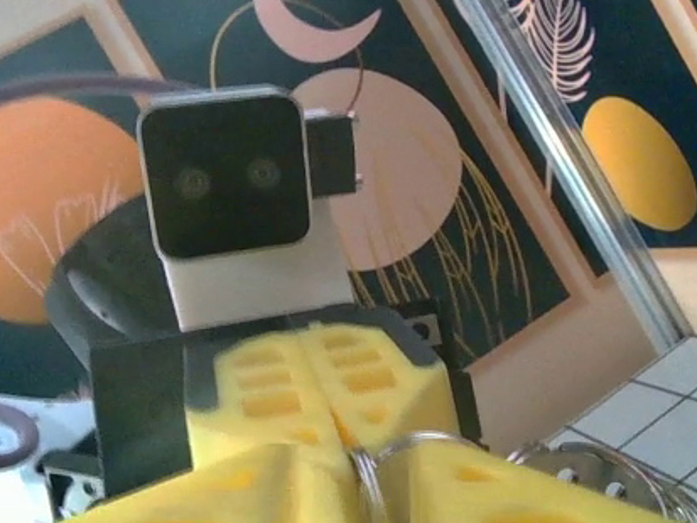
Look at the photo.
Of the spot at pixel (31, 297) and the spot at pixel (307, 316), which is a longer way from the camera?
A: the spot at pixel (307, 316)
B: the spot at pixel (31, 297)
B
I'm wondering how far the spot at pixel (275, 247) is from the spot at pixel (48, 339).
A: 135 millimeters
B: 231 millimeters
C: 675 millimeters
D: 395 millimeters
C
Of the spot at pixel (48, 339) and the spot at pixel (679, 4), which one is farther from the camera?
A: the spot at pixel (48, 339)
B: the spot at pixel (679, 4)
A
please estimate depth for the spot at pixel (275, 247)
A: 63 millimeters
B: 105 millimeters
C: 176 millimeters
C
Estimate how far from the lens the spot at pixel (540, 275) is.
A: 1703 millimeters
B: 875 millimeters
B
